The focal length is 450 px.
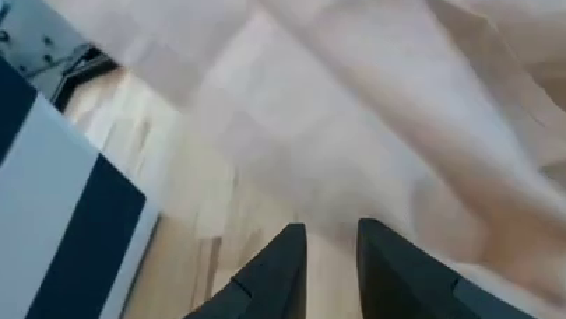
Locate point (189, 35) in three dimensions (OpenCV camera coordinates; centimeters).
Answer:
(-2.7, -3.6, 13.2)

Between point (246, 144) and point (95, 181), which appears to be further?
point (95, 181)

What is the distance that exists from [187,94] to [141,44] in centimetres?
2.2

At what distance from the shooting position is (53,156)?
32.1 cm

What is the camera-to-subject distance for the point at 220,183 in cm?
41.6

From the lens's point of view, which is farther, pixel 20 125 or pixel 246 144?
pixel 20 125

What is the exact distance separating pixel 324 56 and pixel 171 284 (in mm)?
305

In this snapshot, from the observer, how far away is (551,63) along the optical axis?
253 mm

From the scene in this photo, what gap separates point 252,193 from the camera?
1.272 ft

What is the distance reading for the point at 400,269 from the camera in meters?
0.077

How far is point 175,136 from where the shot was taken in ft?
1.638

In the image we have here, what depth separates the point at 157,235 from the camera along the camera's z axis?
0.420 m

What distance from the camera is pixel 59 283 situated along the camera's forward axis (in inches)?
12.61

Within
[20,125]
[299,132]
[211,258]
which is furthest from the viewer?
[211,258]

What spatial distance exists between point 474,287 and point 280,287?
1.20 inches

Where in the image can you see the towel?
(376, 119)

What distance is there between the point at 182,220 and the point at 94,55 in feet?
1.380

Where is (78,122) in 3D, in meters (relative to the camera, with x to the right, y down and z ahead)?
(-0.288, -0.052, 0.645)
